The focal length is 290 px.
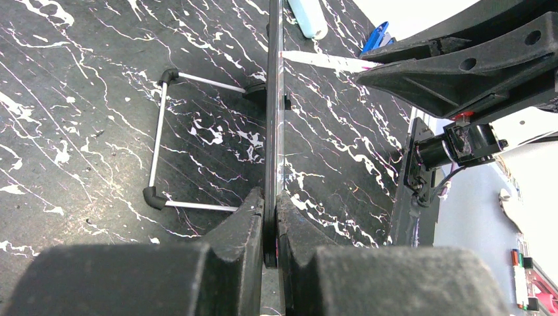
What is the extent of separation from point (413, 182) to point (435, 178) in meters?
0.09

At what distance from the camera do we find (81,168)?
0.813 ft

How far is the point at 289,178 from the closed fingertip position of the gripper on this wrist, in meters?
0.23

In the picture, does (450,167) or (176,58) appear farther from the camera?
(450,167)

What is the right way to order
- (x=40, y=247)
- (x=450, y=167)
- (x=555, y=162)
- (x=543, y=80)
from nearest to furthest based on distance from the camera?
(x=543, y=80)
(x=40, y=247)
(x=450, y=167)
(x=555, y=162)

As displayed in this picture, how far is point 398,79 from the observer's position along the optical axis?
0.22 m

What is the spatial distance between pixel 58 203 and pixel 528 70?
0.34 meters

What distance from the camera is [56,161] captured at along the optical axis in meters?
0.24

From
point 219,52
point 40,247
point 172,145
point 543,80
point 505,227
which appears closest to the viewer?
point 543,80

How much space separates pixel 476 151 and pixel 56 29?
0.61 m

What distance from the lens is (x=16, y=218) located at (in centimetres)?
21.4

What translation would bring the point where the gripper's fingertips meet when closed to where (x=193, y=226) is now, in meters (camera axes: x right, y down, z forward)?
(-0.080, 0.049, 0.139)

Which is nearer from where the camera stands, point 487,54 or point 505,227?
point 487,54

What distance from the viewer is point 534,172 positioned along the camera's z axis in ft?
2.98

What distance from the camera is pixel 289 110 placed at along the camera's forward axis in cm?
41.9

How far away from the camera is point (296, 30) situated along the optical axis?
492 millimetres

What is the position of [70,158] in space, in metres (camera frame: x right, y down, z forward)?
(-0.178, -0.002, 0.245)

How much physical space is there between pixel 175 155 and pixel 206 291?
0.924 ft

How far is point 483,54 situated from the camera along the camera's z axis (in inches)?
6.86

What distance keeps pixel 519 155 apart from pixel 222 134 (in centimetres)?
104.8

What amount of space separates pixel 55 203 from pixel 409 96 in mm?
306

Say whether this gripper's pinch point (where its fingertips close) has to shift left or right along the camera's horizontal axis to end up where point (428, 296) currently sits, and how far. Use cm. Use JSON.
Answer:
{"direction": "right", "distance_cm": 1.9}

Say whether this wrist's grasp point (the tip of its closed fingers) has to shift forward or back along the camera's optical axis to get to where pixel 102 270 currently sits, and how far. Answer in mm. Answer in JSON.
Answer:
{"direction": "back", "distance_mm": 118}

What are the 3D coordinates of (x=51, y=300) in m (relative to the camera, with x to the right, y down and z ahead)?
(-0.023, 0.015, 0.029)

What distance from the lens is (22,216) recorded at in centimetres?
21.6

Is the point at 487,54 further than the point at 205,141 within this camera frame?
No

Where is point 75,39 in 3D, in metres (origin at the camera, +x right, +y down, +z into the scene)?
(-0.196, -0.120, 0.277)
